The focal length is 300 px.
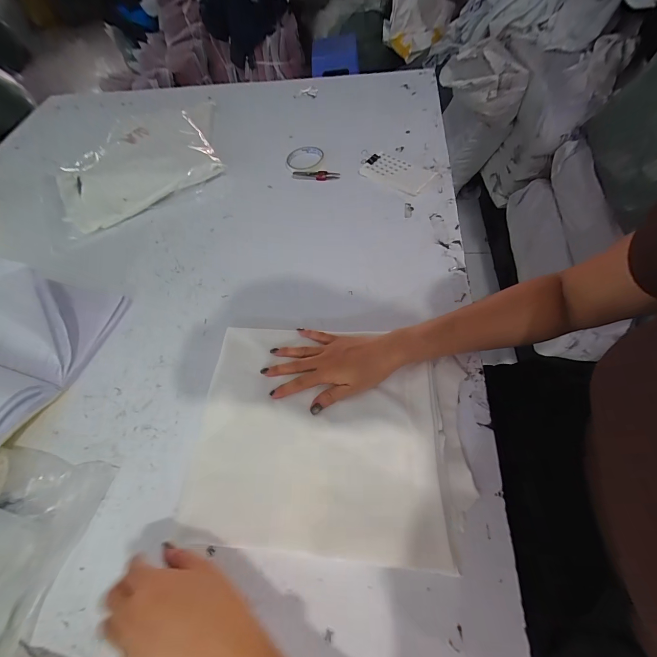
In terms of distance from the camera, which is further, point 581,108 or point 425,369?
point 581,108

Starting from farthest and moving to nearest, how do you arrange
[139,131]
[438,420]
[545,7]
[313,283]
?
[545,7] → [139,131] → [313,283] → [438,420]

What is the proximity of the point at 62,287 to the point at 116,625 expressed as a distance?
0.527 meters

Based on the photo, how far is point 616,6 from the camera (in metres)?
1.082

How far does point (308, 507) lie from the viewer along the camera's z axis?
332 millimetres

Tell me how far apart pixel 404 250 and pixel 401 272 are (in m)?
0.049

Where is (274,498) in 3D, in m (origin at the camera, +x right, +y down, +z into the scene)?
(-0.060, 0.190, 0.339)

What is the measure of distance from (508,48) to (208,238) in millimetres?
1566

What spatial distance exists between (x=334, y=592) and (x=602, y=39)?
68.44 inches

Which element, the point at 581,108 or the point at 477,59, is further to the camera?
the point at 477,59

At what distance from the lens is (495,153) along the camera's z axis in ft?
4.697

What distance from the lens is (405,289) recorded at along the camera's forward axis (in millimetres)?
502

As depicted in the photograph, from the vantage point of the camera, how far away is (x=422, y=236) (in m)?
0.546

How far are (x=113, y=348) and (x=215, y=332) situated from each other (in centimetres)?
16.1

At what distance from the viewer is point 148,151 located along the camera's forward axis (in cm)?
68.0

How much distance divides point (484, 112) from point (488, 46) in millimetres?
333

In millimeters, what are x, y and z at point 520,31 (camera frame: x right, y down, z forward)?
(808, -1246, 1274)

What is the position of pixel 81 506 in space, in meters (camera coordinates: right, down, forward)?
(-0.300, 0.216, 0.368)

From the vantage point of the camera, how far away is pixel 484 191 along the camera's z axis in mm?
1591

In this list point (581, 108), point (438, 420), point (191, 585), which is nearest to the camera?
point (191, 585)

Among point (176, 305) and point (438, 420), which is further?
point (176, 305)

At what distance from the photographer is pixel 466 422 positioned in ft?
1.262

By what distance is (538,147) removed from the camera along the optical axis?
1133 millimetres
